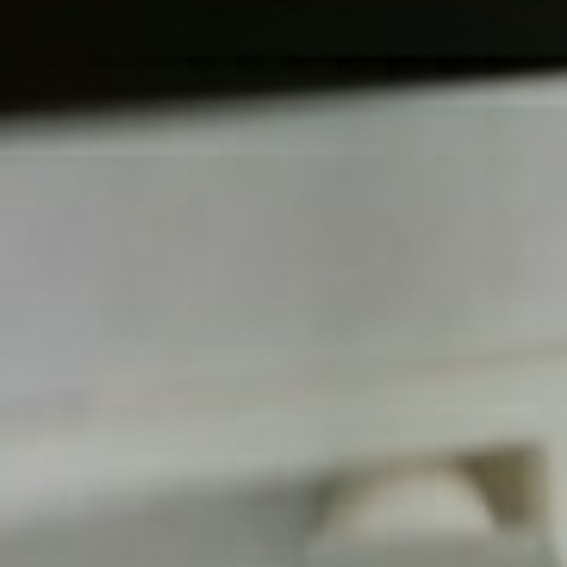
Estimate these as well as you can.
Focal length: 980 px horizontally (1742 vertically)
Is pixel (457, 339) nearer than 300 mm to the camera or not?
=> Yep
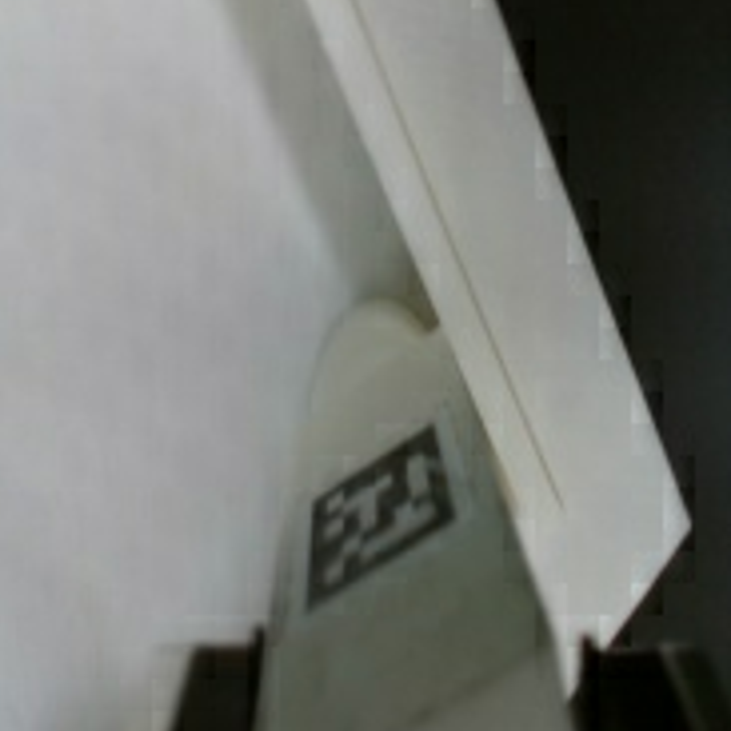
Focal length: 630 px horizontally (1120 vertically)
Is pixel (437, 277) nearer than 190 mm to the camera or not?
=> Yep
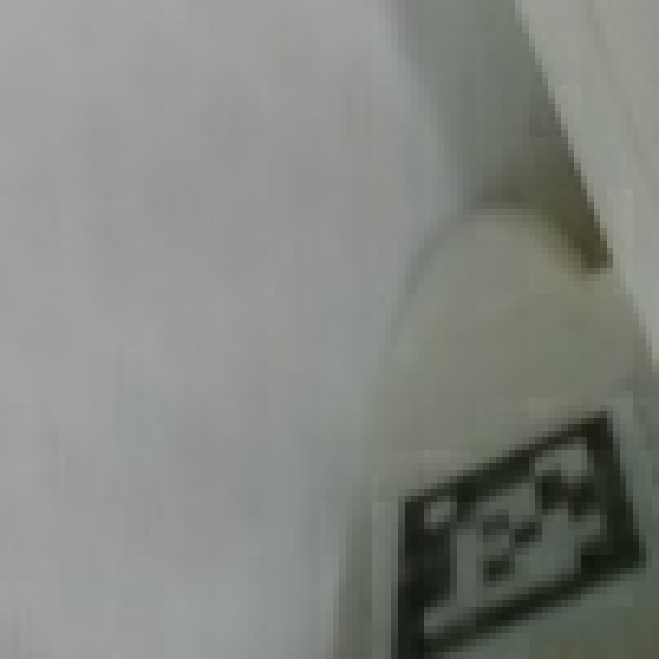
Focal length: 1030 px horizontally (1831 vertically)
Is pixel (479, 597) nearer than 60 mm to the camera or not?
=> Nope
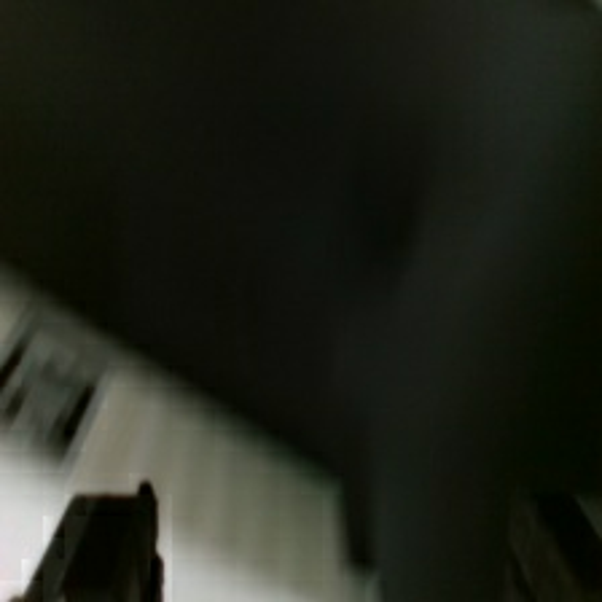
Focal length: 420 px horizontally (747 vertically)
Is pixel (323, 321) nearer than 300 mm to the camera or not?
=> Yep
